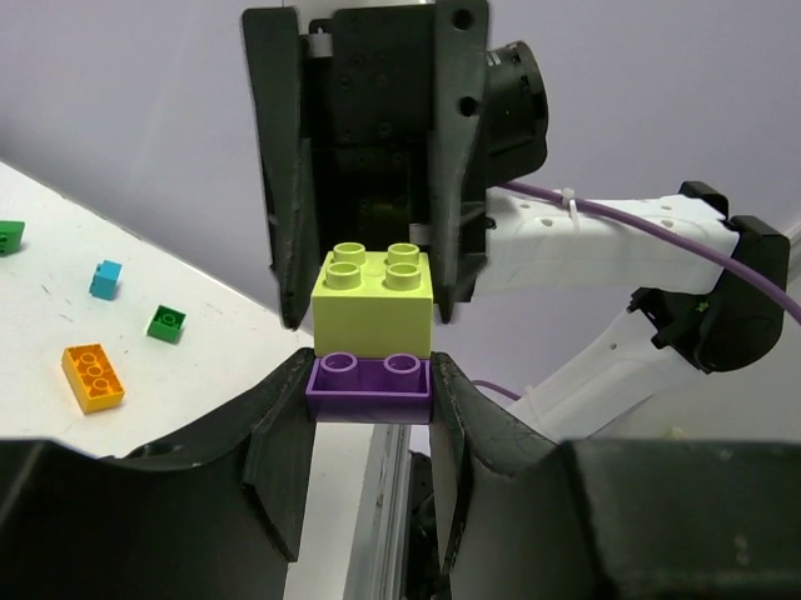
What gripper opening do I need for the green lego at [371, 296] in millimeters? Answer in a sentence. The true width of the green lego at [371, 296] is 32mm.
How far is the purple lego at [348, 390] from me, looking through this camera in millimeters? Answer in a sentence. From the lens, the purple lego at [348, 390] is about 126mm away.
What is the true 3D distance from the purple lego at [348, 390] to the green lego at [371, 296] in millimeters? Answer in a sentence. The distance from the purple lego at [348, 390] to the green lego at [371, 296] is 25mm.
